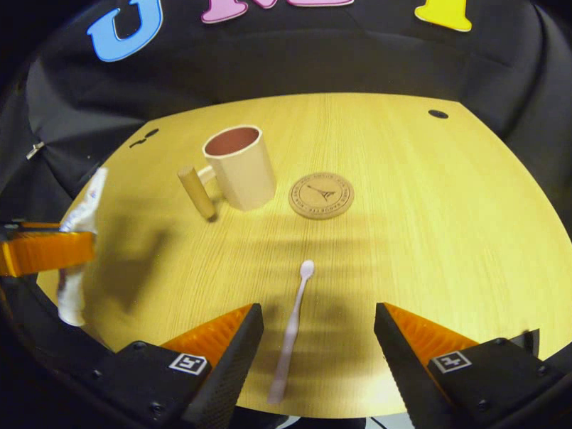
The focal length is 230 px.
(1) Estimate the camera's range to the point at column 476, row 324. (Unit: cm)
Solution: 14.4 centimetres
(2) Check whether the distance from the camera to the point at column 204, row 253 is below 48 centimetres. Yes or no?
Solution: Yes
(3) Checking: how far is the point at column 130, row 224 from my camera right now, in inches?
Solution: 14.3 inches
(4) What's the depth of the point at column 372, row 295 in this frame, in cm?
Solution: 20.6 centimetres
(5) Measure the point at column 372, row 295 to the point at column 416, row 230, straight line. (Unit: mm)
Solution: 108 millimetres
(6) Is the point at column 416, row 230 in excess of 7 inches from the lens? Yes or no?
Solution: Yes
